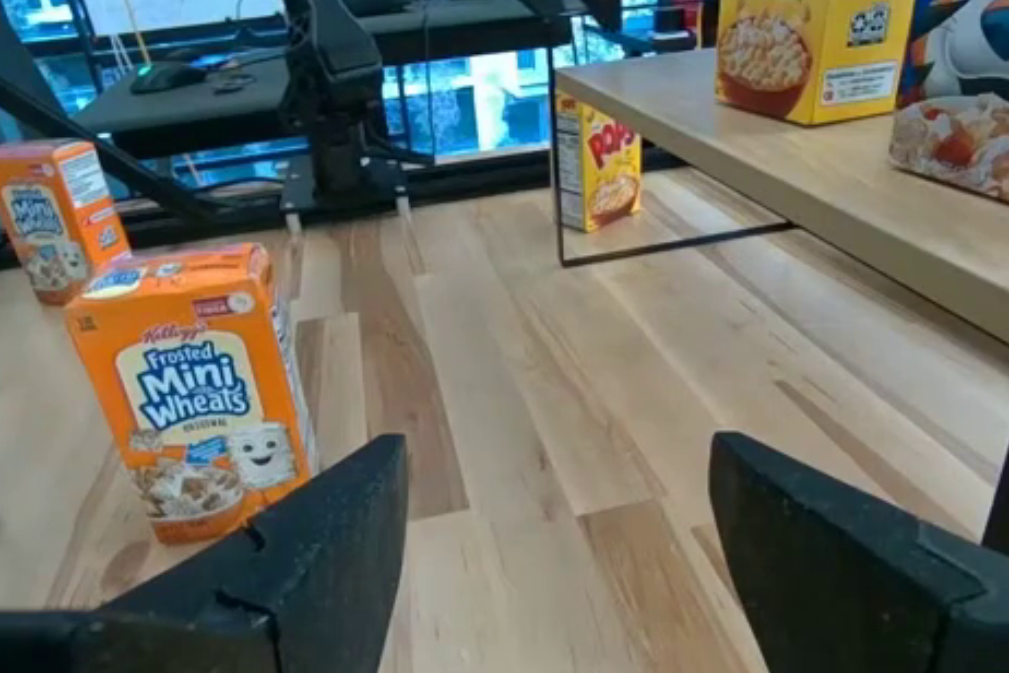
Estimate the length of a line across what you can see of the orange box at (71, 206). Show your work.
Physical size ≈ 8.4 cm
Edge pixels: (9, 233), (107, 191)
Size in pixels = √((107 - 9)² + (233 - 191)²) = 107 px
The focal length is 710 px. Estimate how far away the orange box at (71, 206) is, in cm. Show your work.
Depth = focal length × physical size / size in pixels = 710 × 8.4 / 107 = 55.7 cm
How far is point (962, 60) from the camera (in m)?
0.203
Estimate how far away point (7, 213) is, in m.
0.540
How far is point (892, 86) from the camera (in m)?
0.291
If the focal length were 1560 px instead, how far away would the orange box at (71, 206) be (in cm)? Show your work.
Depth = focal length × physical size / size in pixels = 1560 × 8.4 / 107 = 122.5 cm
